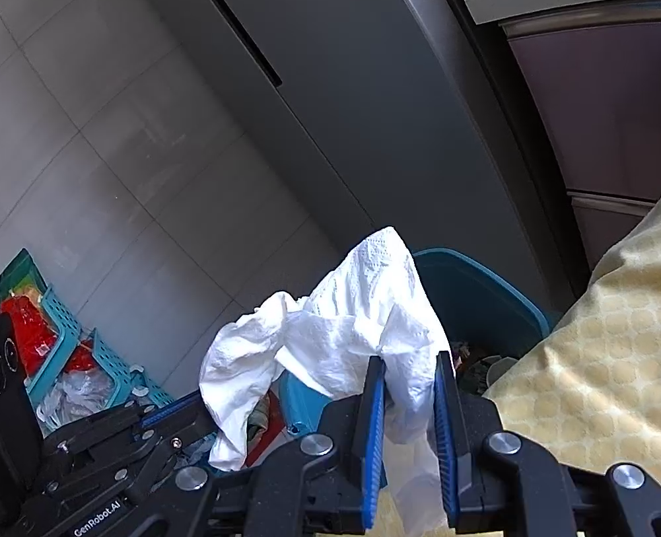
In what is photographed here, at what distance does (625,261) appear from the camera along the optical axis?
15.8 cm

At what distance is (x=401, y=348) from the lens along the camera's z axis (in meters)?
0.113

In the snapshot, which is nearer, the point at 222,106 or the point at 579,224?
the point at 579,224

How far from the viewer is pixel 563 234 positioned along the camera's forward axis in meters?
0.691

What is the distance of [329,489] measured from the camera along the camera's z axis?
7.1 cm

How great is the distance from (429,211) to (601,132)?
0.418m

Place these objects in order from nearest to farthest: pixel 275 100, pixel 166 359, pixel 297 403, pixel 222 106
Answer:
pixel 297 403 < pixel 275 100 < pixel 222 106 < pixel 166 359

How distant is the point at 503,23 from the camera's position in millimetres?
459

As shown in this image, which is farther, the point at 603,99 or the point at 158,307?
the point at 158,307

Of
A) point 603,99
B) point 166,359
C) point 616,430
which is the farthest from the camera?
point 166,359

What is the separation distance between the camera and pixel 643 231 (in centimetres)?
16.4

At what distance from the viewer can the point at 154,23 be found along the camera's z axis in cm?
106.0

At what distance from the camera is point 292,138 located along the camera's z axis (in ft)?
3.466

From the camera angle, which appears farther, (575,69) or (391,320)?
(575,69)

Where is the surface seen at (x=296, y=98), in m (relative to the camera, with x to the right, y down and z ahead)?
(-0.090, -0.385, 0.873)

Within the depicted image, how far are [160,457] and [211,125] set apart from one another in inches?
49.73

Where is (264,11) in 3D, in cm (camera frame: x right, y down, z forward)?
(-15.2, -49.7, 67.7)

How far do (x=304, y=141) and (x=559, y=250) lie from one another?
674 mm

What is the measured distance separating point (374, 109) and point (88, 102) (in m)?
0.958

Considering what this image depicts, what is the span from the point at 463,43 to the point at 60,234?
1243 millimetres

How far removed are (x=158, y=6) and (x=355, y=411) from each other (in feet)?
4.431

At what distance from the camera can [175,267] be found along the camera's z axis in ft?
4.312

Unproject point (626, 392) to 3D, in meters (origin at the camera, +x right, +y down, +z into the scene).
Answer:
(0.114, 0.050, 0.123)
